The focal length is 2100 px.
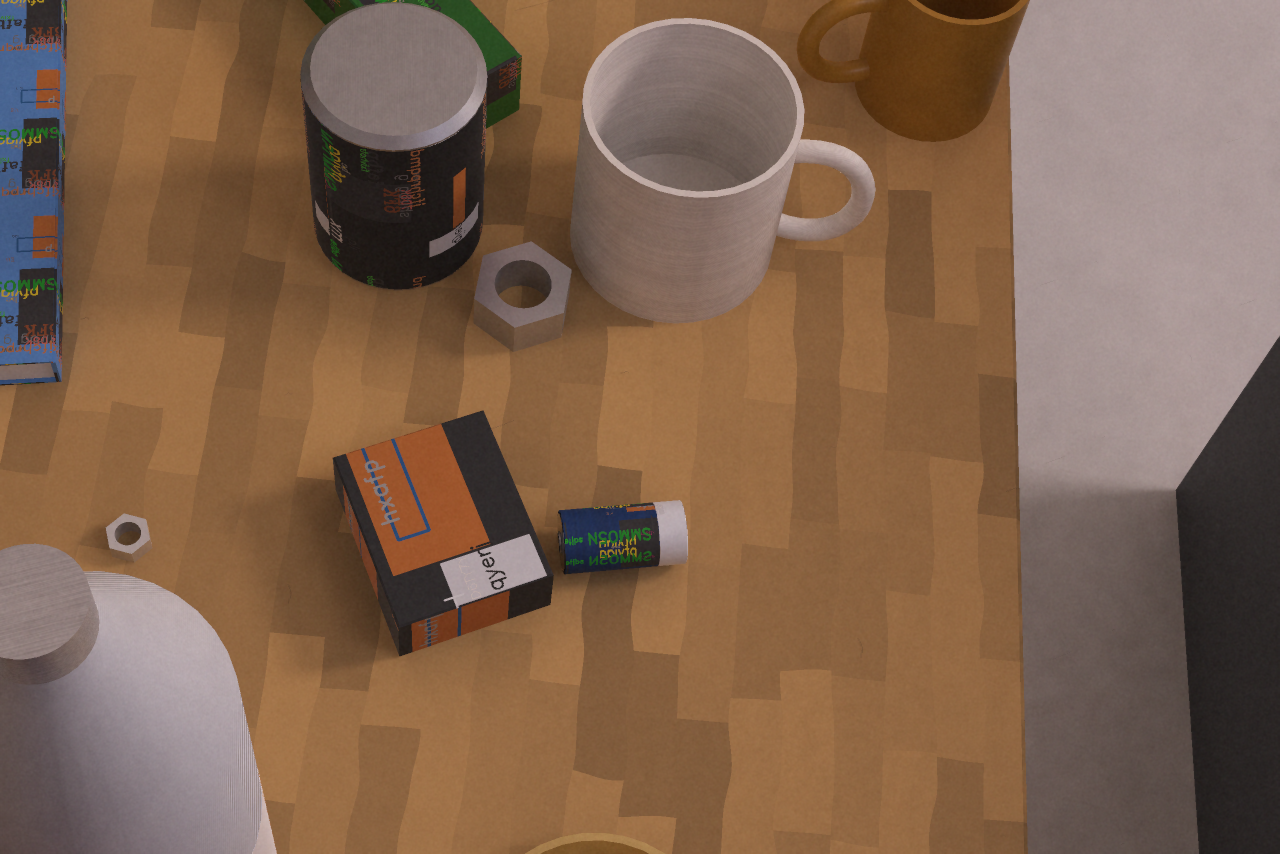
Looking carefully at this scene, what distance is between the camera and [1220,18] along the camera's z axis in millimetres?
1901

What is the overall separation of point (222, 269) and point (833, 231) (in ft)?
0.870

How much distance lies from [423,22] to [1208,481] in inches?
36.19

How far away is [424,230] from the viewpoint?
0.873 meters

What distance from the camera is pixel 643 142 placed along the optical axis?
0.945 meters

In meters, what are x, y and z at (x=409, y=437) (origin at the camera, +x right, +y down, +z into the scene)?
(-0.093, 0.004, 0.846)

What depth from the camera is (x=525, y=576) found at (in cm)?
82.1

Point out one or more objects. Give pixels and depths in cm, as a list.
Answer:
- nut [528,273]: 91.1 cm
- mug [920,60]: 93.0 cm

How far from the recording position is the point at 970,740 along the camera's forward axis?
32.89 inches

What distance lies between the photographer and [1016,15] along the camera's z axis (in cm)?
91.2

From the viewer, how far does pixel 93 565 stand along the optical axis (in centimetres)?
84.0

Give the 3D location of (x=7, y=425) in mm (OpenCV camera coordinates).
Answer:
(-261, -1, 867)

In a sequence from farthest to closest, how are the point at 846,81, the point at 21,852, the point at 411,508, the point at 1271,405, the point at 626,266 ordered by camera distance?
the point at 1271,405 → the point at 846,81 → the point at 626,266 → the point at 411,508 → the point at 21,852

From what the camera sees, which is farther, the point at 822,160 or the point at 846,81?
the point at 846,81

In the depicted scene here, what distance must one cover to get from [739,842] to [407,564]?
167mm

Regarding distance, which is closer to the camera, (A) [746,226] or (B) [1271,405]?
(A) [746,226]

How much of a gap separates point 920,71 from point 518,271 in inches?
7.91

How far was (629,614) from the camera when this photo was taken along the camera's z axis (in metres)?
0.849
